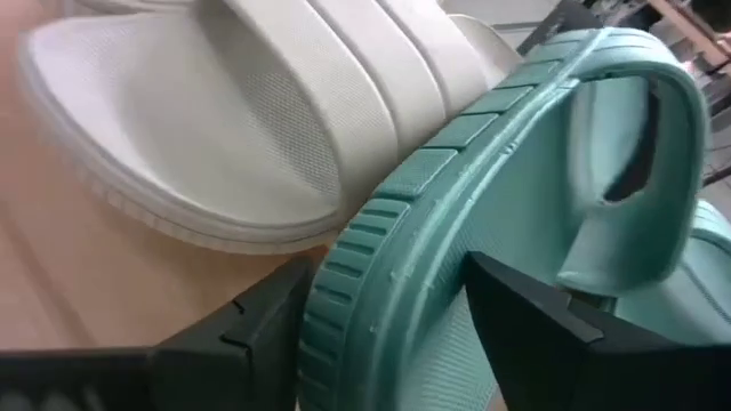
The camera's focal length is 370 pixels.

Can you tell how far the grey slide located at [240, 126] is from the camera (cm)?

About 12.0 cm.

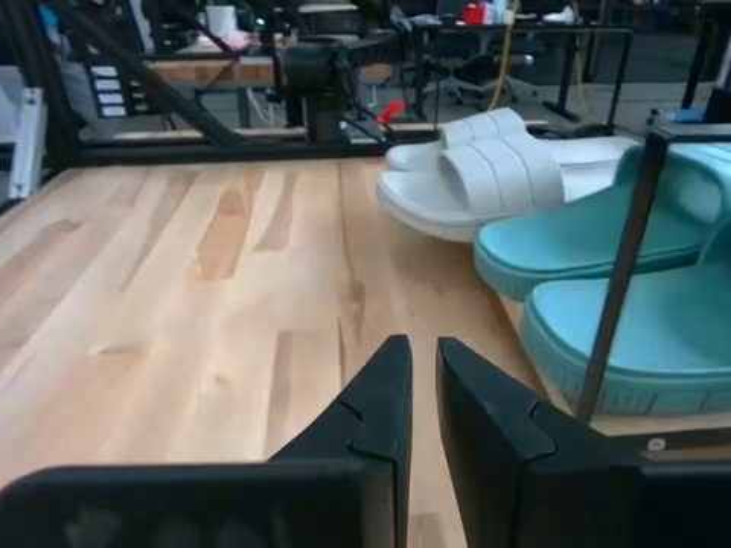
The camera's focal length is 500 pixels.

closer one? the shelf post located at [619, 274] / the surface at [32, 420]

The shelf post located at [619, 274].

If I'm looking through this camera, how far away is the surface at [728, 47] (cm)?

About 339.6 cm.

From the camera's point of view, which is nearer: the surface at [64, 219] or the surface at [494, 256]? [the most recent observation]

The surface at [494, 256].

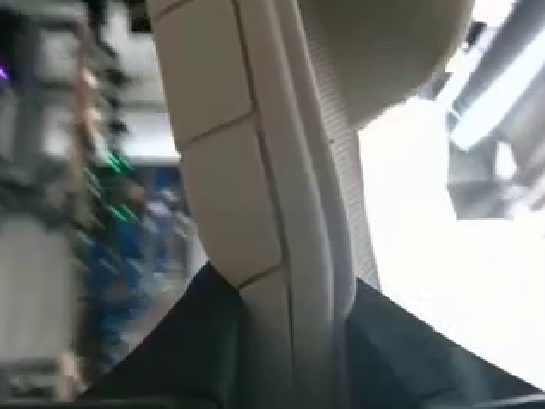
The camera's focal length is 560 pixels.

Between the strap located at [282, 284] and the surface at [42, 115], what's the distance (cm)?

About 383.2 cm.

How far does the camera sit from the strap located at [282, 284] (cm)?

About 8.7 cm.

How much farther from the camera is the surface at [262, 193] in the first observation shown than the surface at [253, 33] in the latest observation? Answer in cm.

2.5 cm.

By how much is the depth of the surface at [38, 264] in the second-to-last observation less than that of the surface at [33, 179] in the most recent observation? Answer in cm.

285.3 cm.

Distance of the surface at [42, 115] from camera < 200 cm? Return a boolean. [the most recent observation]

False

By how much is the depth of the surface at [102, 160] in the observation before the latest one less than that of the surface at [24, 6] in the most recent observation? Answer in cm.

337.5 cm.

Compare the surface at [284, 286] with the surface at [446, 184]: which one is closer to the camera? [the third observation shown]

The surface at [284, 286].

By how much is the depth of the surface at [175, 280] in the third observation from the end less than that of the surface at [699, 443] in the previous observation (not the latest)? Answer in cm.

7.6 cm.

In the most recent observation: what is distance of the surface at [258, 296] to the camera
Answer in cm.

About 8.7 cm.

